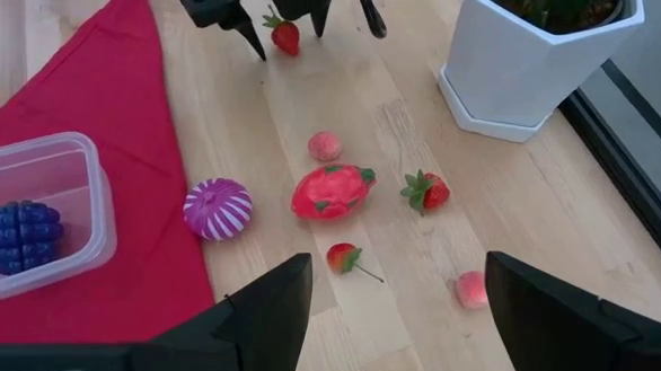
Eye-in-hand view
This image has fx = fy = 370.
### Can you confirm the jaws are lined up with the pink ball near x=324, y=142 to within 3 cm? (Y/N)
N

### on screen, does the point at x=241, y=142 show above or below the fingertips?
above

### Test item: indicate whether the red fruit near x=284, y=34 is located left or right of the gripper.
left

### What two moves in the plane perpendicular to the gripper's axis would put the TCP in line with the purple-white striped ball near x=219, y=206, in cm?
left by 12.8 cm and down by 5.0 cm

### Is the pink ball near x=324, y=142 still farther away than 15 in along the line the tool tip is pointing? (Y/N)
N

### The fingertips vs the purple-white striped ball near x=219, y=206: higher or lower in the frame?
lower

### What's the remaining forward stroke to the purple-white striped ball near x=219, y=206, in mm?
182 mm

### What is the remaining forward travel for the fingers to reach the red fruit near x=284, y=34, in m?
0.344 m

